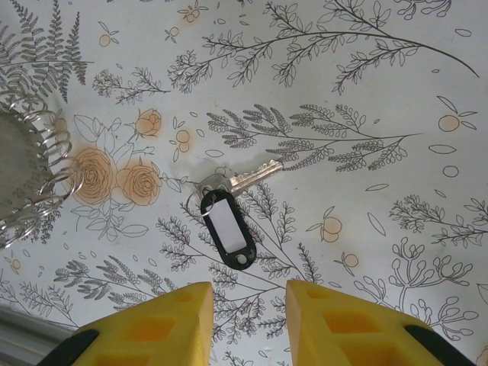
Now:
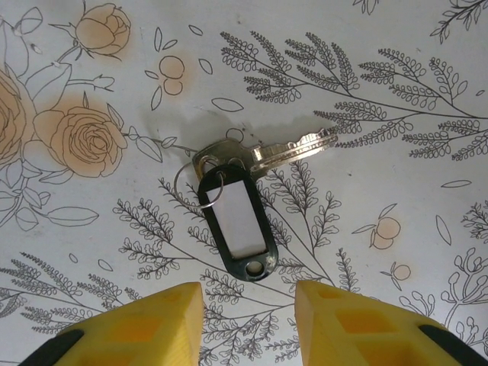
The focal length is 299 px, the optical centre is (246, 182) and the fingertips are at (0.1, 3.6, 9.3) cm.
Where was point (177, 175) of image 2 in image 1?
[189, 199]
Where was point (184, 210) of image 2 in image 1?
[195, 222]
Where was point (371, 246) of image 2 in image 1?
[322, 240]
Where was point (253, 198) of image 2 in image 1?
[234, 210]
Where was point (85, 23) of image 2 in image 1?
[139, 120]
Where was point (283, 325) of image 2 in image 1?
[268, 306]
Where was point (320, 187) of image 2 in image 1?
[278, 199]
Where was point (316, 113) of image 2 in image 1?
[267, 151]
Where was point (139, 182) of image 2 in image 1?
[169, 206]
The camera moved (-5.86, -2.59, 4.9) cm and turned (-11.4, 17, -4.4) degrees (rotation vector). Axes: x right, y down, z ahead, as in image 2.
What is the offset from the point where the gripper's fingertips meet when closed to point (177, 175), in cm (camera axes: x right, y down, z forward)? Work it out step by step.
In image 1: (189, 199)
Lens distortion: small
Corrected for the turn = (189, 199) rotated by (11.4, -17, 4.4) degrees = (88, 129)
Parallax in x = 88 − 177 = -89 px
Pixels from centre = 88 − 246 = -158 px
Depth = (focal length × move right − pixels from centre × move ahead) ÷ parallax = (299 × (-5.86) − (-158) × 4.9) ÷ (-89) = (-1752.14 − (-774.2)) ÷ (-89) = -977.94 ÷ (-89) = 11.0 cm
Right of the camera = (x − centre x) × depth ÷ focal length = (177 − 246) × 11.0 ÷ 299 = -2.5 cm
Down from the camera = (y − centre y) × depth ÷ focal length = (175 − 182) × 11.0 ÷ 299 = -0.3 cm
From the fingertips = (right, down, depth) − fingertips = (-2.5, -0.3, 11.0) − (0.1, 3.6, 9.3) = (-2.6, -3.9, 1.7) cm
Would closing now pinch that exact spot? no
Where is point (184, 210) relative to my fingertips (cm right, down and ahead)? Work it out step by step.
In image 1: (195, 222)
Lens distortion: small
Corrected for the turn = (195, 222) rotated by (11.4, -17, 4.4) degrees = (95, 155)
Parallax in x = 95 − 184 = -89 px
Pixels from centre = 95 − 246 = -151 px
Depth = (focal length × move right − pixels from centre × move ahead) ÷ parallax = (299 × (-5.86) − (-151) × 4.9) ÷ (-89) = (-1752.14 − (-739.9)) ÷ (-89) = -1012.24 ÷ (-89) = 11.4 cm
Right of the camera = (x − centre x) × depth ÷ focal length = (184 − 246) × 11.4 ÷ 299 = -2.4 cm
Down from the camera = (y − centre y) × depth ÷ focal length = (210 − 182) × 11.4 ÷ 299 = 1.1 cm
From the fingertips = (right, down, depth) − fingertips = (-2.4, 1.1, 11.4) − (0.1, 3.6, 9.3) = (-2.5, -2.5, 2.1) cm
Would closing now pinch that exact spot? no
